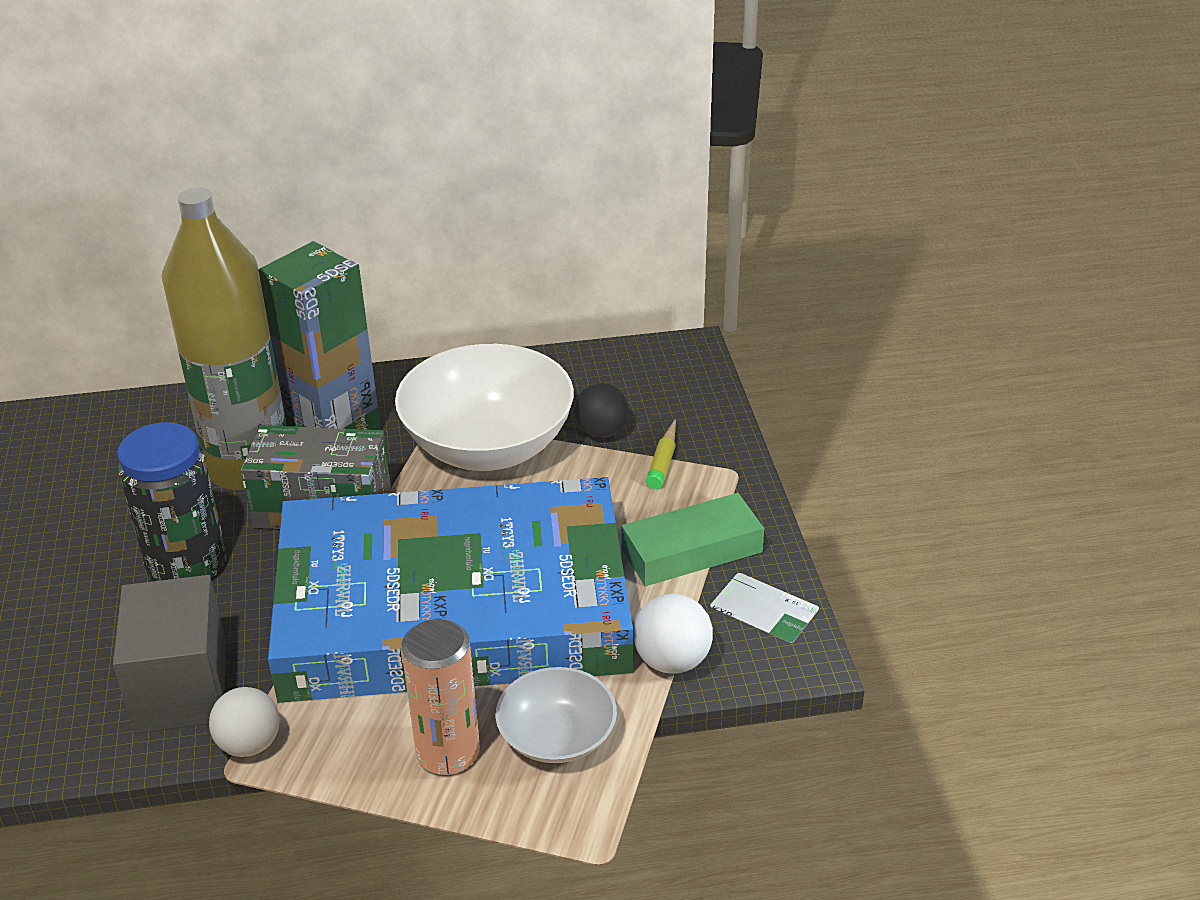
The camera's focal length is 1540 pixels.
<question>Any idea how wide the ball at x=673, y=633 is? Roughly is fine. Reply in plain English.</question>
<answer>Something like 7 cm.</answer>
<question>What is the depth value of the box at x=169, y=652? Roughly is fine. Reply in plain English.</question>
<answer>Approximately 125 cm.</answer>
<question>How wide does the bottle at x=221, y=337 measure? Roughly is fine. Reply in plain English.</question>
<answer>About 9 cm, judging by the image.</answer>
<question>Estimate the distance that separates the bottle at x=221, y=337 and the ball at x=673, y=633. Roughly is fine. Reply in plain English.</question>
<answer>Looks like 51 cm.</answer>
